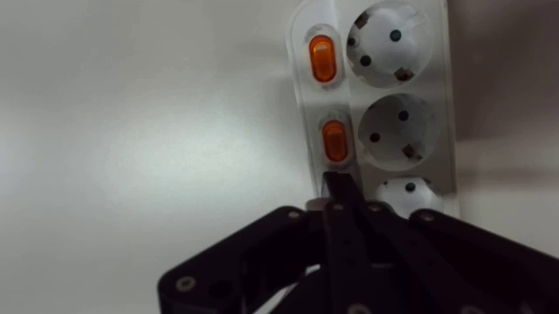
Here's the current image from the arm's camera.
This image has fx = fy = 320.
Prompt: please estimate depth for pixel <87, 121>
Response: 8.5 in

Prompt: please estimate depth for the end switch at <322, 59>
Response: 6.1 in

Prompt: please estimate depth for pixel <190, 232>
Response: 9.4 in

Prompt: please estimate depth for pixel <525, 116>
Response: 7.7 in

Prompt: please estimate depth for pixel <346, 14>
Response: 5.9 in

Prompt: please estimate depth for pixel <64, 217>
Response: 9.5 in

